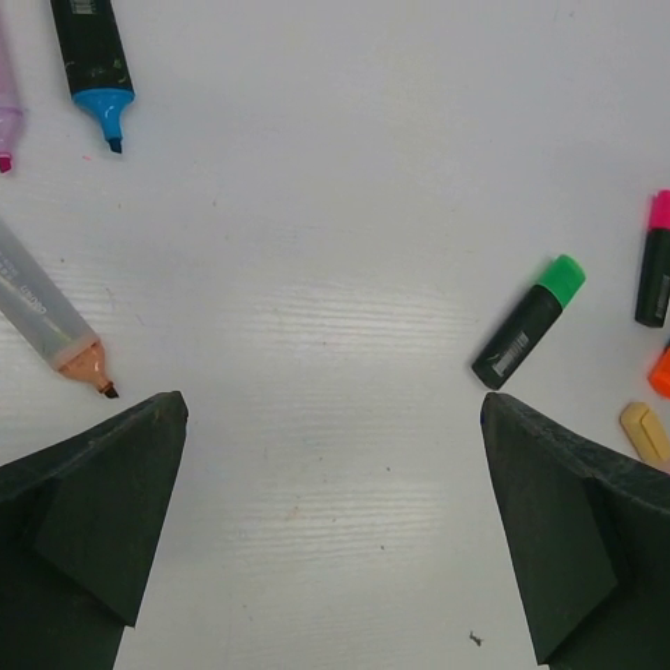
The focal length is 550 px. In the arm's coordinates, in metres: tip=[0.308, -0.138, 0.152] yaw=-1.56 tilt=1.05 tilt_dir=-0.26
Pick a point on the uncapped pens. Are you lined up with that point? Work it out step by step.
Uncapped pens: at (24, 296)
Going straight down, the gripper lands at: (226, 399)
Error right in the picture ≈ -0.090 m
Error up in the picture ≈ 0.045 m
Picture right, in the arm's axes = (cos(yaw), sin(yaw)) = (cos(-1.56), sin(-1.56)) = (0.011, -1.000)
Picture up, in the arm's axes = (-sin(yaw), cos(yaw)) = (1.000, 0.011)
Move = error right × picture right + error up × picture up = -0.090 × (0.011, -1.000) + 0.045 × (1.000, 0.011) = (0.044, 0.090) m
New position = tip + move = (0.308, -0.138) + (0.044, 0.090) = (0.352, -0.048) m
Length of the move = √(0.044² + 0.090²) = 0.100 m
Lined up (within 0.02 m)? 0.100 ≥ 0.02, so no
